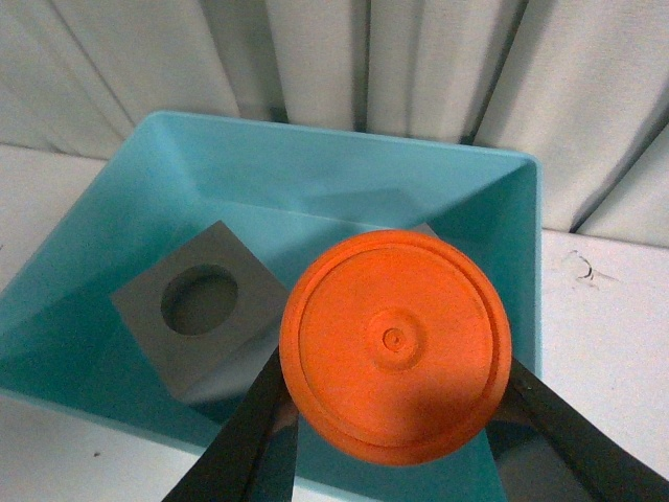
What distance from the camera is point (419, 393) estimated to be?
8.1cm

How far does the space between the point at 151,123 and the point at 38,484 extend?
0.28 meters

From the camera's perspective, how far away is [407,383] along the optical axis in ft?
0.27

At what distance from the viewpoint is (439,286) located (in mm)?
86

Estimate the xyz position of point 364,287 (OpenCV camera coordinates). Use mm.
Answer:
(6, 6, 87)

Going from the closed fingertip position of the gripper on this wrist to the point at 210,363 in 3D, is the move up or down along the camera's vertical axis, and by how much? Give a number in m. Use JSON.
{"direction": "down", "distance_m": 0.040}

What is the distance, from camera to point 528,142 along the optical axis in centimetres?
29.5

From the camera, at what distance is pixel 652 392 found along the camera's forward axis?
0.973 feet

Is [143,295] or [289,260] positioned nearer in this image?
[143,295]

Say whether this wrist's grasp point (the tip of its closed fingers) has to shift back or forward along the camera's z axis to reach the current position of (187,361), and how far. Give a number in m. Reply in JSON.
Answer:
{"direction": "forward", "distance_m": 0.144}

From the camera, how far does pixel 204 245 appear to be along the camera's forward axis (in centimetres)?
29.2

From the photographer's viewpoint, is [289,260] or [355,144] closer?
[355,144]

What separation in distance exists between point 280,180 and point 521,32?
0.716 feet

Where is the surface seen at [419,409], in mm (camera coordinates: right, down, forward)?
(16, 30, 80)

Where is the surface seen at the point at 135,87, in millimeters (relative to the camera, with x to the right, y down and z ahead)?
(-168, -142, 347)

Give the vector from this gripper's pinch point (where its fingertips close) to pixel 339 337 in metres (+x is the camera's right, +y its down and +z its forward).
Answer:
(-0.007, -0.006, -0.016)

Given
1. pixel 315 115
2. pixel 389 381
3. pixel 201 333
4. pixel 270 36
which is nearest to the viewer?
pixel 389 381

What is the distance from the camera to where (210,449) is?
6.7cm

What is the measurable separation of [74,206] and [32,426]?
0.17 m

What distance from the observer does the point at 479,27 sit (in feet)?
0.77

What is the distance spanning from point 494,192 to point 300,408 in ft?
0.94

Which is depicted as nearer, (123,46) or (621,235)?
(123,46)

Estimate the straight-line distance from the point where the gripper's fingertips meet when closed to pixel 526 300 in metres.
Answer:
0.18

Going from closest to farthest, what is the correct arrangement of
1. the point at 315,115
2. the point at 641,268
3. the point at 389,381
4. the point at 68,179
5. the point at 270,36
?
the point at 389,381 < the point at 270,36 < the point at 315,115 < the point at 641,268 < the point at 68,179

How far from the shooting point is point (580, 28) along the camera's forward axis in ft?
0.72

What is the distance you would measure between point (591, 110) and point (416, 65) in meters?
0.12

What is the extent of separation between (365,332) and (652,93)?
0.898 feet
